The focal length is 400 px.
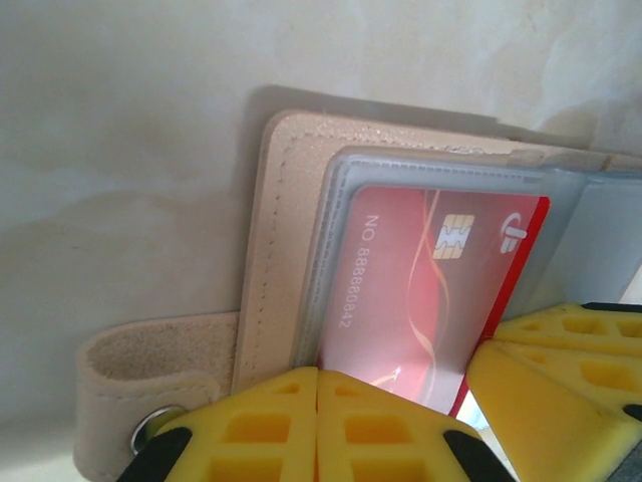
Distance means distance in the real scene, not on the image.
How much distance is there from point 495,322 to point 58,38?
0.113 metres

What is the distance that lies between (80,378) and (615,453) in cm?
10.5

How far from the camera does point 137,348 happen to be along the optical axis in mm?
75

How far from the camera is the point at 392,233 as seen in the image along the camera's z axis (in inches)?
3.24

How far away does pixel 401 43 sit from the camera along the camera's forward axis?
7.2 centimetres

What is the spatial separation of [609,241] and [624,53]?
58 mm

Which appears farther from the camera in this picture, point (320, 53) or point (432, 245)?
point (432, 245)

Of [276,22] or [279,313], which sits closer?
[276,22]

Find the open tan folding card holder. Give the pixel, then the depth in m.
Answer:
[276,231], 0.073 m

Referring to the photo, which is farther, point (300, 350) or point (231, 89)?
point (300, 350)

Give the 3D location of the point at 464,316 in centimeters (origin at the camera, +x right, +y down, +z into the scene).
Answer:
(4.0, 1.9, 10.4)

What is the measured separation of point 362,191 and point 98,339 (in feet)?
0.182

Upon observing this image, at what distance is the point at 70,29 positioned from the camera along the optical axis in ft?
0.164

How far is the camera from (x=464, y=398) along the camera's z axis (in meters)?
0.123

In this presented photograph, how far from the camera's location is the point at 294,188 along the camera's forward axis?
7.1 cm

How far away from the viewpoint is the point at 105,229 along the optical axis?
63 millimetres

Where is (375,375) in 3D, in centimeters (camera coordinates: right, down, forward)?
(1.6, 3.3, 10.1)

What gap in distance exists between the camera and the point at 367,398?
0.075 metres
